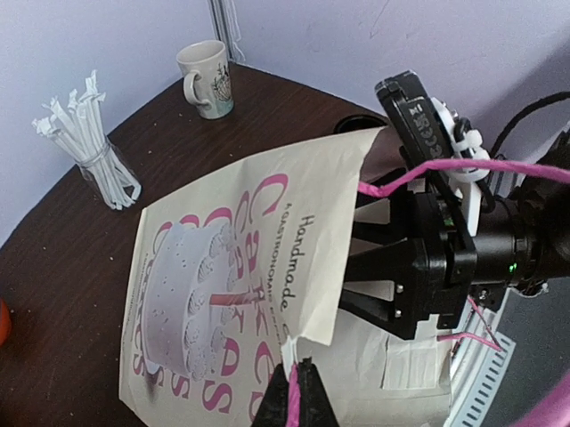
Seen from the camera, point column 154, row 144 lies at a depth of 0.537 m.
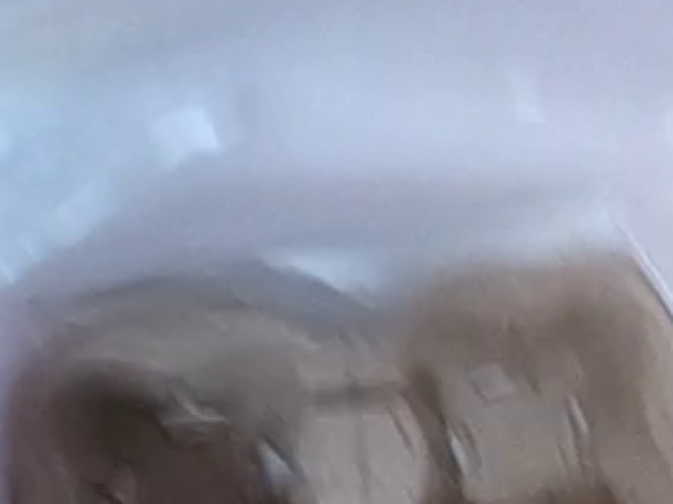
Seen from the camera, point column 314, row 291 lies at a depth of 0.320 m.
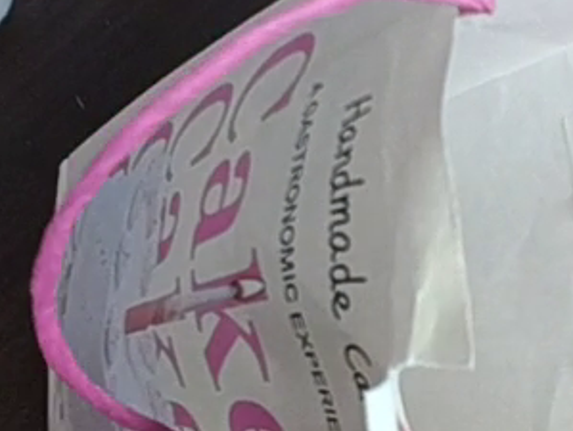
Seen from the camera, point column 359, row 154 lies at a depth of 0.106 m.
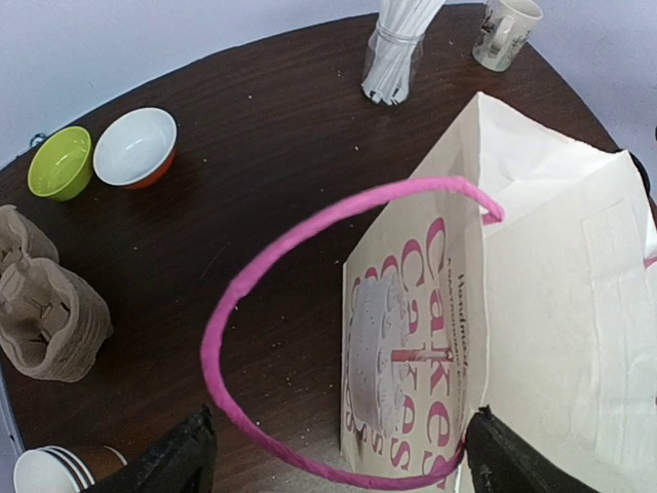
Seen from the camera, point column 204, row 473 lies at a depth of 0.082 m.
